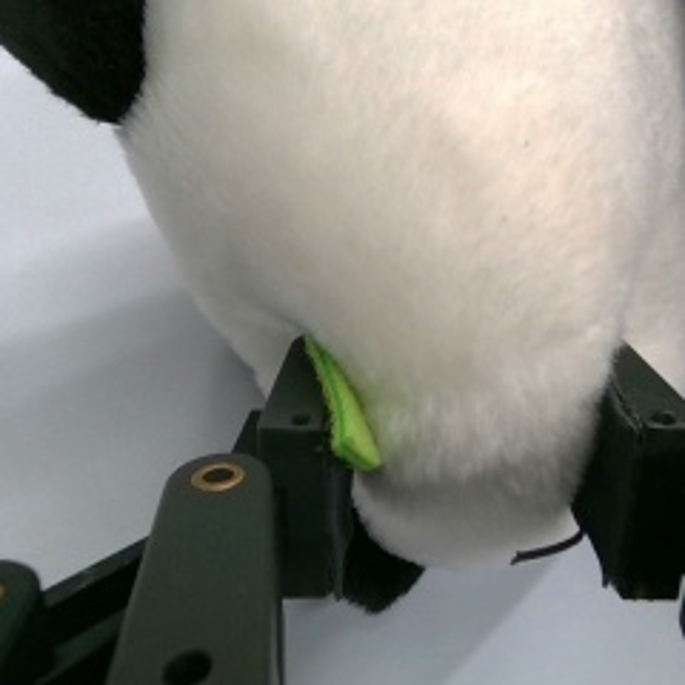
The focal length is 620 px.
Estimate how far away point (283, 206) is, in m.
0.08
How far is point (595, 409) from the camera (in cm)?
8.5
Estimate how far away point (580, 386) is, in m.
0.08
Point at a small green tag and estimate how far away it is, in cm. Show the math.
Pixel: (346, 409)
Endpoints: (316, 339), (363, 471)
Apparent size = sqrt((363 - 316)**2 + (471 - 339)**2) = 140 px
True size ~ 2.0 cm
Depth = focal length * true size / apparent size = 620 * 2.0 / 140 = 8.9 cm
